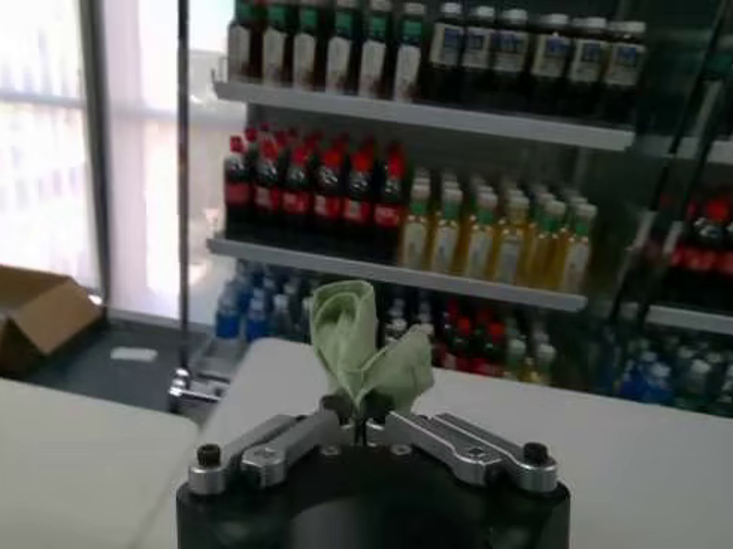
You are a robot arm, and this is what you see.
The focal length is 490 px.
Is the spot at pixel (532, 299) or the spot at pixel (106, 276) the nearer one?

the spot at pixel (532, 299)

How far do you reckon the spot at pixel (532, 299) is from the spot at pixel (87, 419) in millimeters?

953 mm

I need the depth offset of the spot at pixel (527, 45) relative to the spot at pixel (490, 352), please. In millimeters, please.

-170 mm

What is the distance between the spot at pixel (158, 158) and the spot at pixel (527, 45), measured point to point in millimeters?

1315 mm

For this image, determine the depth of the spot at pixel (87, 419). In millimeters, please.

474 mm

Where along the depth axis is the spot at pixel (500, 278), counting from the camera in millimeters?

1171 mm

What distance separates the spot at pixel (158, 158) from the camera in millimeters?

1769 mm

